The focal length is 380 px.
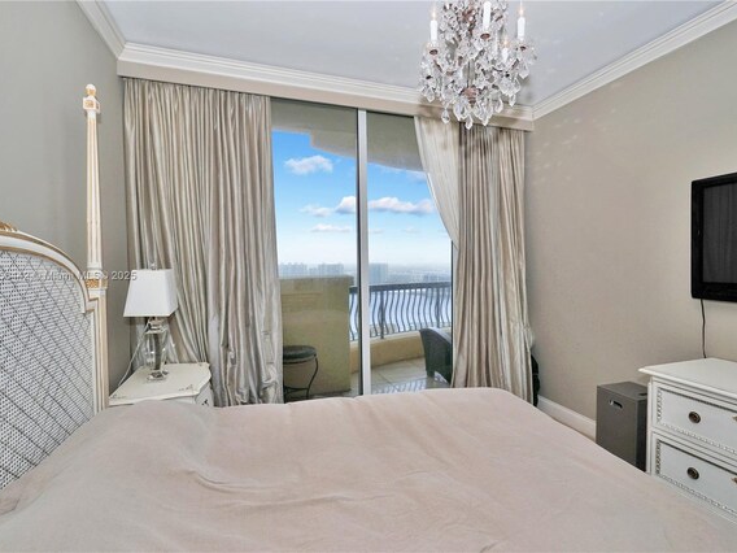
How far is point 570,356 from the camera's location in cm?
313

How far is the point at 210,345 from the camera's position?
265 centimetres

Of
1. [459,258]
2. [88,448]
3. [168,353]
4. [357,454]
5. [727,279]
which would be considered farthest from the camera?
[459,258]

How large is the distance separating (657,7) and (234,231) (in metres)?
2.87

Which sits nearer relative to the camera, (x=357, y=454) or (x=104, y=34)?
(x=357, y=454)

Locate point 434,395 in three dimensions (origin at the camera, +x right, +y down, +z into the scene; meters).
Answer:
(0.33, 0.59, 1.88)

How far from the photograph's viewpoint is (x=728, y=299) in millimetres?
1977

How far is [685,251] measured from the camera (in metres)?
2.24

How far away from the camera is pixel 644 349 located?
8.26 ft

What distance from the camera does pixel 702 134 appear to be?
216 cm

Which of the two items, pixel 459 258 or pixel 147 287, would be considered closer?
pixel 147 287

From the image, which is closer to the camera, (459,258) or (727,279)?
(727,279)

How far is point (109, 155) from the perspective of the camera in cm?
230

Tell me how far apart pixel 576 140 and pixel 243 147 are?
258 cm

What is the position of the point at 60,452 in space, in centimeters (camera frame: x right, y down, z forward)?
(-90, 52, 116)

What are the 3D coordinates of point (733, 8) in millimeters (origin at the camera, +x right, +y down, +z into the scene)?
(1952, -1431, 1955)

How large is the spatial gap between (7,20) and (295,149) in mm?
1735

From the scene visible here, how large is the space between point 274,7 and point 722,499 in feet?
10.8

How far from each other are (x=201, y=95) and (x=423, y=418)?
253cm

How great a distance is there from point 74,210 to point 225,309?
3.50 feet

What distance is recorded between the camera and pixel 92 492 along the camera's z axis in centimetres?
90

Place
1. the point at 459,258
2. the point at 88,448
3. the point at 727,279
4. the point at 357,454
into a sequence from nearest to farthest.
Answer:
1. the point at 88,448
2. the point at 357,454
3. the point at 727,279
4. the point at 459,258

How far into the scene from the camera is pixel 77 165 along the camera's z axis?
1.87 meters
